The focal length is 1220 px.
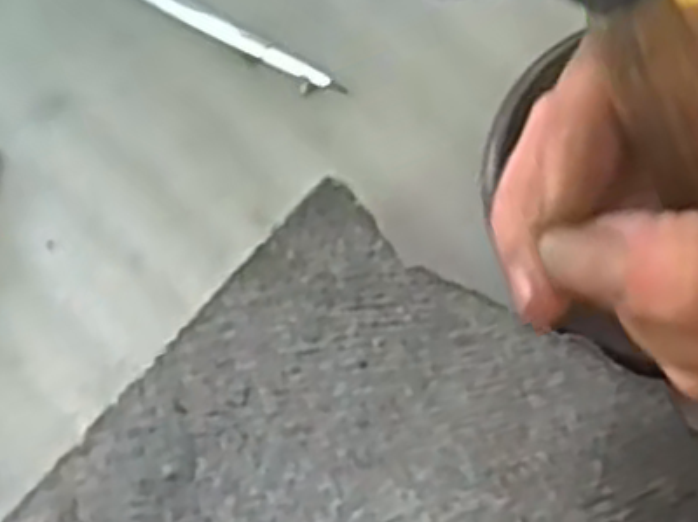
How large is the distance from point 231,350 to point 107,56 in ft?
0.418

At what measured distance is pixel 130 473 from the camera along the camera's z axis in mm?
315

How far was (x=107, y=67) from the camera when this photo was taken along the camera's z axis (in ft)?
1.300

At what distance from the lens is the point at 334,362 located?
324 mm

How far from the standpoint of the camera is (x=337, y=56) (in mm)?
396

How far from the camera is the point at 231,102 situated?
39.5cm

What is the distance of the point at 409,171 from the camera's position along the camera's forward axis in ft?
1.273

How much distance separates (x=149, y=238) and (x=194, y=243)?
0.015 metres

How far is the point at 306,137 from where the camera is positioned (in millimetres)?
392

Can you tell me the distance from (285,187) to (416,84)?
5.4cm

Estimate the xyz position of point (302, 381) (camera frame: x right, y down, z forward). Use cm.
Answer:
(-1.2, 3.1, 32.2)

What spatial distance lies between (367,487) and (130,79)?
0.161 metres

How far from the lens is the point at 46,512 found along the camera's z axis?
312 millimetres

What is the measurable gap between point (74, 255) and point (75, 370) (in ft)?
0.120

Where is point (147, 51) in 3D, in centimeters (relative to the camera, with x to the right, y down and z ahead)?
(-6.7, -6.9, 39.8)

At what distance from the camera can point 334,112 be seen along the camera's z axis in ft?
1.292

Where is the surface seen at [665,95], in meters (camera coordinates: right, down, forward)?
(0.058, -0.030, 0.224)

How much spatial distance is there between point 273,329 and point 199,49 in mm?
118
